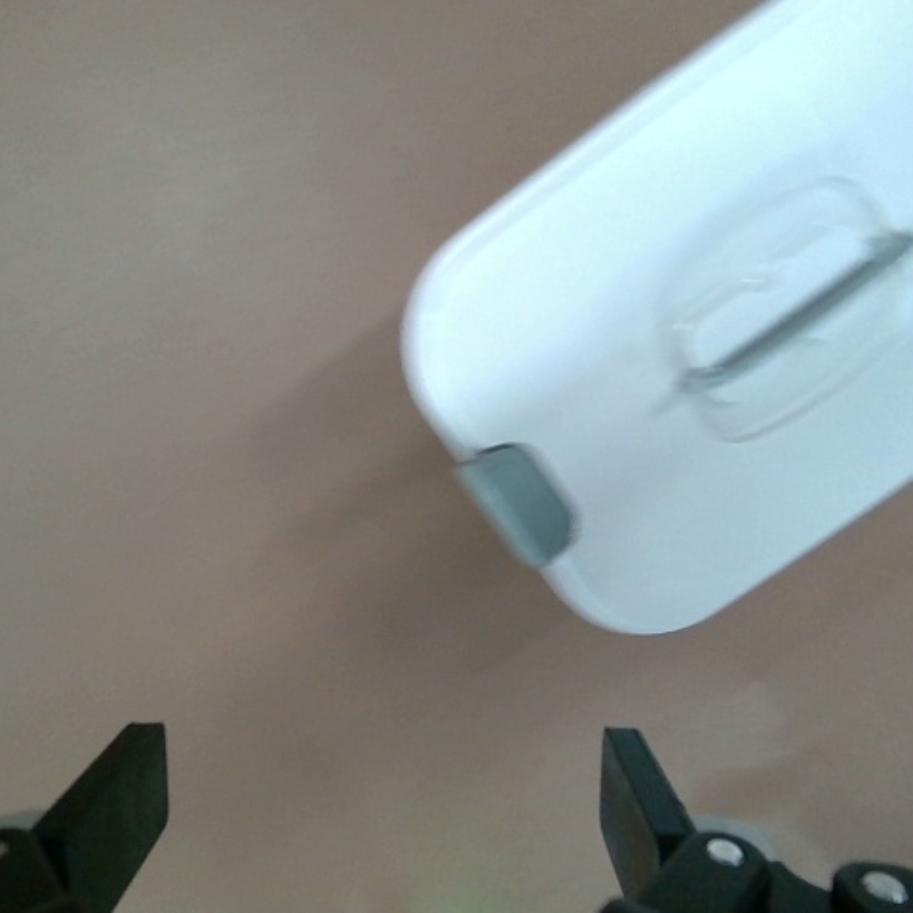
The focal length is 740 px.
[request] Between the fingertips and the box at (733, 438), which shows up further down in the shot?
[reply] the fingertips
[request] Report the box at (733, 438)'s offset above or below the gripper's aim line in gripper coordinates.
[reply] up: 5.7 cm
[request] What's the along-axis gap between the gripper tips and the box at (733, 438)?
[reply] 22.0 cm
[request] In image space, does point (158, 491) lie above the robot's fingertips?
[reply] yes
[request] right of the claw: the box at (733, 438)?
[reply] yes
